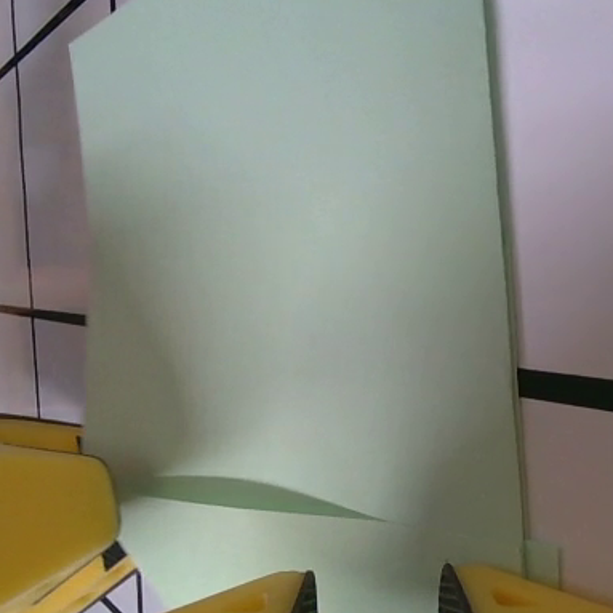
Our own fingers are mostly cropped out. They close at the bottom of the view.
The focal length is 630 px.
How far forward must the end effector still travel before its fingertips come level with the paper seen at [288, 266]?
0.053 m
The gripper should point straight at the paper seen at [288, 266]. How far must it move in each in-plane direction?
left by 0.018 m, up by 0.034 m
